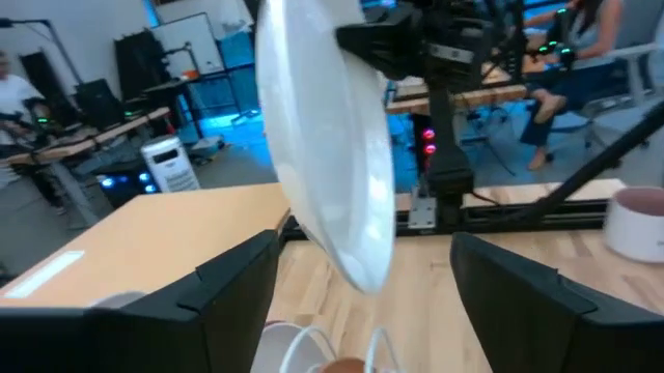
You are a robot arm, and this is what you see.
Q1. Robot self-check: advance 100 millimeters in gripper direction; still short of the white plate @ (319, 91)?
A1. yes

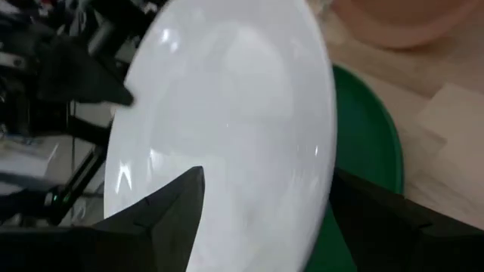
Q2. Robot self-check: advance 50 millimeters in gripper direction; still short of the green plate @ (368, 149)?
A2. yes

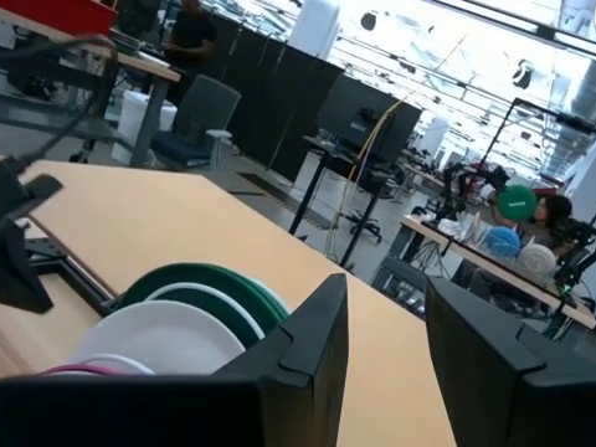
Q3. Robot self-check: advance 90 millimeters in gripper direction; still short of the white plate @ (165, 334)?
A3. yes

